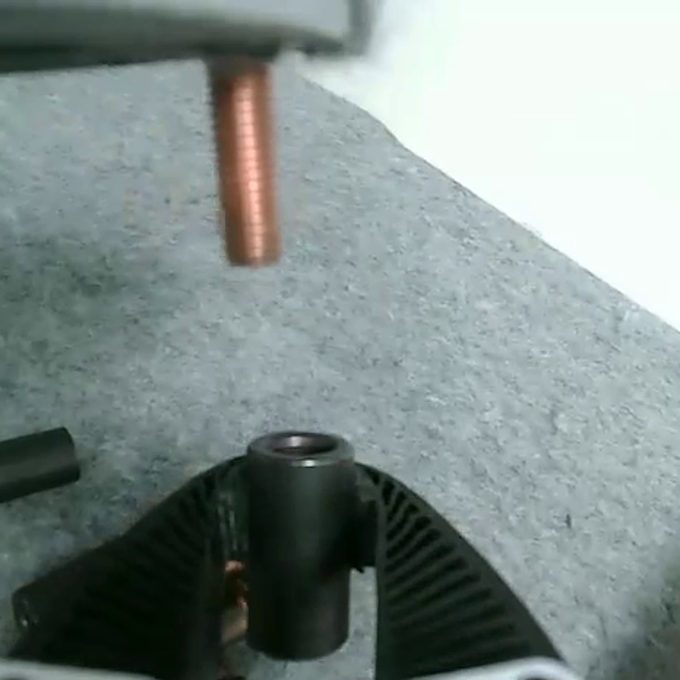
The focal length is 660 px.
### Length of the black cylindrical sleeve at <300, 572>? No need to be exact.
roughly 4cm

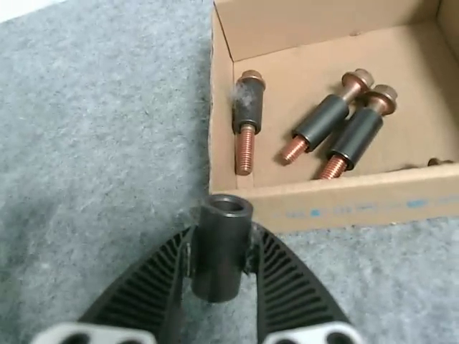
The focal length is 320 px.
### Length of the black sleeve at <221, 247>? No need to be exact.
roughly 4cm

